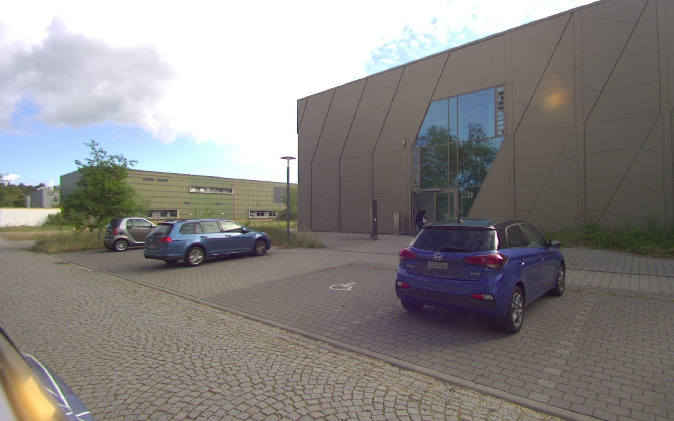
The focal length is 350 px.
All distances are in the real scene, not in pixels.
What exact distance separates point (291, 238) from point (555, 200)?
12.1 meters

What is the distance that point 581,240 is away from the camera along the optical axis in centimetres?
1328

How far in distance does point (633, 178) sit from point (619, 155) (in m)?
1.01

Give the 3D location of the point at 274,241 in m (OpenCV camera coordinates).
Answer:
(-2.80, 1.51, 17.13)

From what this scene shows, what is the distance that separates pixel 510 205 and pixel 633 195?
4501 mm

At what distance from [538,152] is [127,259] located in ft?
59.4

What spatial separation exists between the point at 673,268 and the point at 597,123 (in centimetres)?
832

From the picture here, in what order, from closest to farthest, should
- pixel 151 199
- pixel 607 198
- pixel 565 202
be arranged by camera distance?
pixel 607 198, pixel 565 202, pixel 151 199

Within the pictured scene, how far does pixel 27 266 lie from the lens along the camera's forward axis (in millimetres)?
11857

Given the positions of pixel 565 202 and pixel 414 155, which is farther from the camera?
pixel 414 155

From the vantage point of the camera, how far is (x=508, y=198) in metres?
16.9

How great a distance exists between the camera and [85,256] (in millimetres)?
15071

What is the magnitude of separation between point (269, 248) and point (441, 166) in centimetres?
3440

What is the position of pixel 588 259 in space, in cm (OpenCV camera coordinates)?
(741, 141, 1010)

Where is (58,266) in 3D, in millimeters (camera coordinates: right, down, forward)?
(-9192, 1868, 11761)

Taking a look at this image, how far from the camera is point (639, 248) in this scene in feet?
36.5

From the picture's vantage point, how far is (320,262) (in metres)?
11.2

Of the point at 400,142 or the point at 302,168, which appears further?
the point at 302,168

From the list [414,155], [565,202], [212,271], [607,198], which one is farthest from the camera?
[414,155]

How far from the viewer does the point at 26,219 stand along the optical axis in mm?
45113

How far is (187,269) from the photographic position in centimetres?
1070

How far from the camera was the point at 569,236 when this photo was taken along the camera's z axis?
13.8 m

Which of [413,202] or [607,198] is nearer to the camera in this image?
[607,198]
